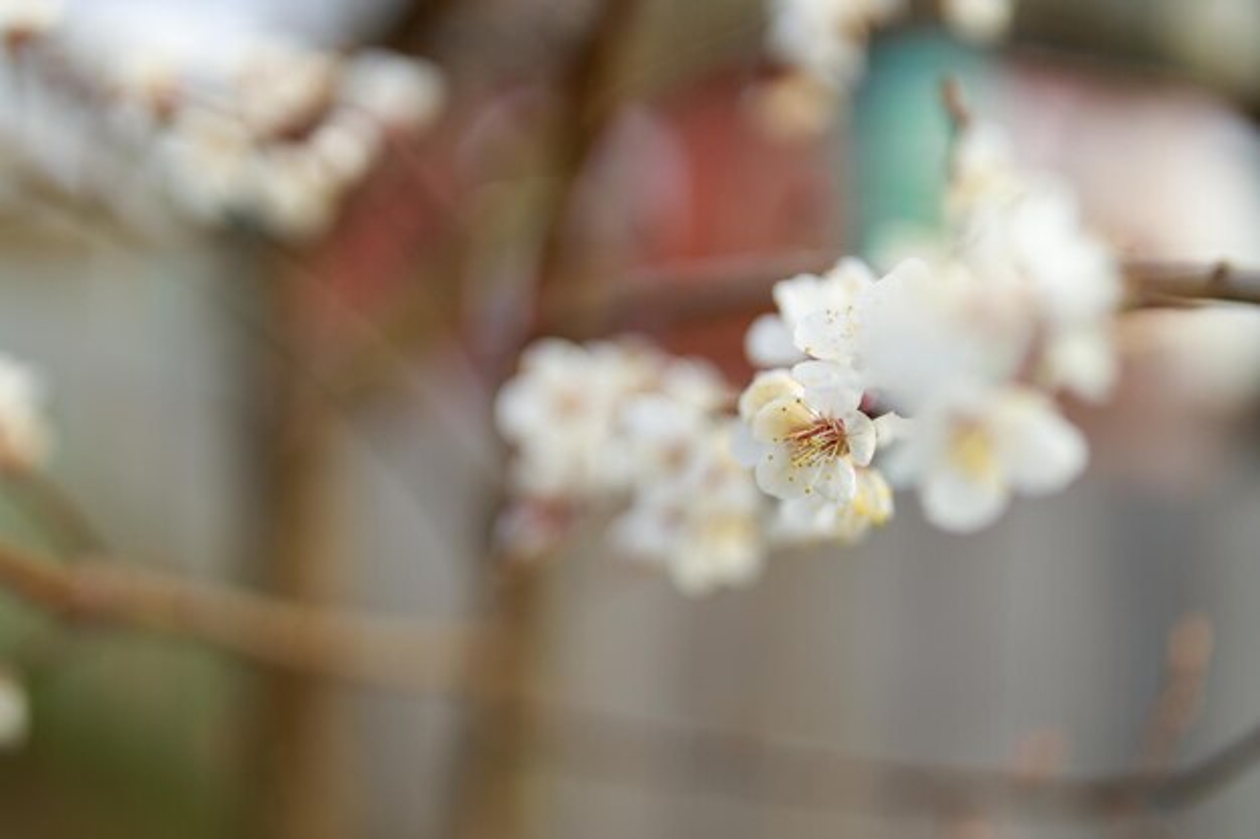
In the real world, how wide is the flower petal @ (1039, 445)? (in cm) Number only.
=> 1.1
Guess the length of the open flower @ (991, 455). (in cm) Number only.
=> 2.2
